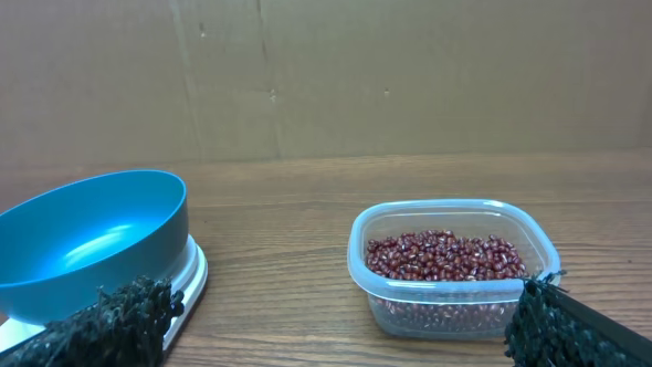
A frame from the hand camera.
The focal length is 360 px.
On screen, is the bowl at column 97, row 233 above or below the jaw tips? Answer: Above
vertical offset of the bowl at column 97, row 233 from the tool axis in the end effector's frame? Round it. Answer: 0.15 m down
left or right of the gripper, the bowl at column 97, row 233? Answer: Left
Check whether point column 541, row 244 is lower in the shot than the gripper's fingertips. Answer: No
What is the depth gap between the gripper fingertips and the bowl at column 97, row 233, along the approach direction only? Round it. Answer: 0.23 m
